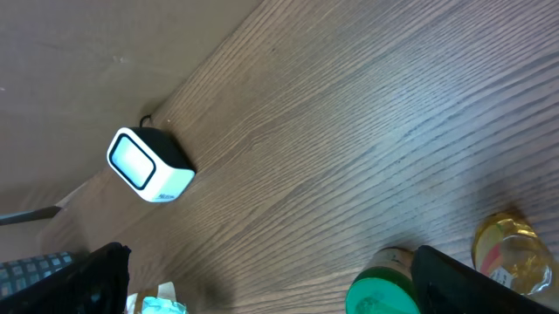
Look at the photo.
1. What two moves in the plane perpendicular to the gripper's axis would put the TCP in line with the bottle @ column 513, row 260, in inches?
6.6 in to the right, 3.1 in down
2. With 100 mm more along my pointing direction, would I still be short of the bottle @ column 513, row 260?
no
